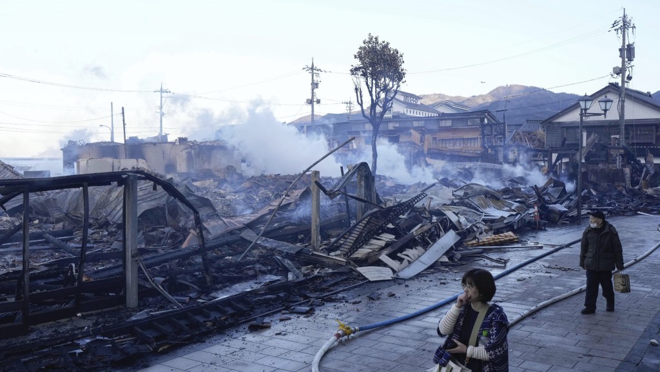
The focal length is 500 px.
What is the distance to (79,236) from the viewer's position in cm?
1616

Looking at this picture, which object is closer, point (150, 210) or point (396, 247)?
point (396, 247)

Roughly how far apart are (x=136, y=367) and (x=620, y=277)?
6.95m

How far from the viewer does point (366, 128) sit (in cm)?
4919

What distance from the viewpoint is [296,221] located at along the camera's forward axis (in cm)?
1555

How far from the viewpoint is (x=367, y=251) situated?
39.7 ft

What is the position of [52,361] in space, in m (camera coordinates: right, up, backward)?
(-3.28, -2.07, -5.92)

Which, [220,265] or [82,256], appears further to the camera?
[220,265]

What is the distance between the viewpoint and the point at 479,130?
46156 millimetres

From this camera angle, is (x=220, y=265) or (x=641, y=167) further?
(x=641, y=167)

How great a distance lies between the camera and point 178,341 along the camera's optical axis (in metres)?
6.77

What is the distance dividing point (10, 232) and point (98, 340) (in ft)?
14.5

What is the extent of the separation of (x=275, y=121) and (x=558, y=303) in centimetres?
3781

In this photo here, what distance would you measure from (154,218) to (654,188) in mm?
27256

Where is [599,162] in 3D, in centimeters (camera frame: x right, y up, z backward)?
(1607, 140, -2986)

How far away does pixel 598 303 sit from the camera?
834 centimetres

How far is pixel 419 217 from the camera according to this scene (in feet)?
49.8

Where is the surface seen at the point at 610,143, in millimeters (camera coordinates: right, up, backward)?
(21095, 3173, -37656)

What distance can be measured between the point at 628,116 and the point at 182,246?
131ft

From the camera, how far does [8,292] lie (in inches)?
349

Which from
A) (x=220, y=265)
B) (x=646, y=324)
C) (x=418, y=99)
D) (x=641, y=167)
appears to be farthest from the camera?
(x=418, y=99)

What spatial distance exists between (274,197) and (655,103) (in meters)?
36.5

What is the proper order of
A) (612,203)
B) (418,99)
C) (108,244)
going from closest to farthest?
1. (108,244)
2. (612,203)
3. (418,99)
